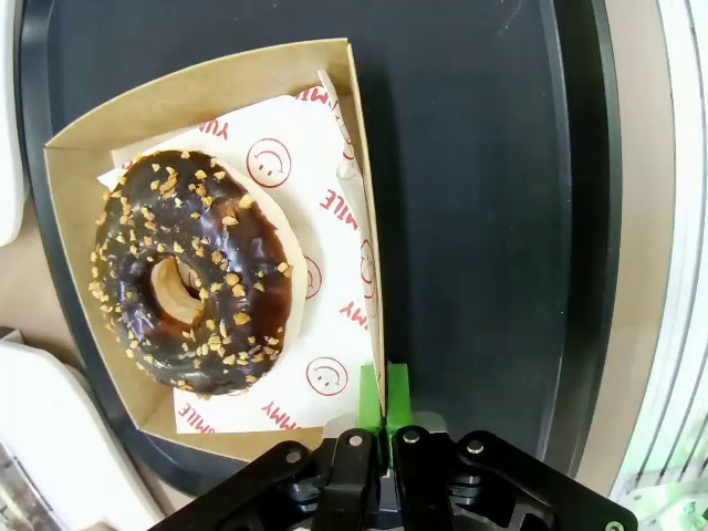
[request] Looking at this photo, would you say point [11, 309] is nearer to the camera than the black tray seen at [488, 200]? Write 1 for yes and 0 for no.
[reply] 0
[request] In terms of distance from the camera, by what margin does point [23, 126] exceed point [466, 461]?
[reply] 67 millimetres.
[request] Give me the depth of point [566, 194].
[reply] 120 millimetres.
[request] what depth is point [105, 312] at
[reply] 135 millimetres.
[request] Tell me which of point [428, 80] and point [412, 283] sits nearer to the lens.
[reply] Point [428, 80].
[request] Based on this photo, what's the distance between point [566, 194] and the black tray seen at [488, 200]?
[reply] 28 millimetres.
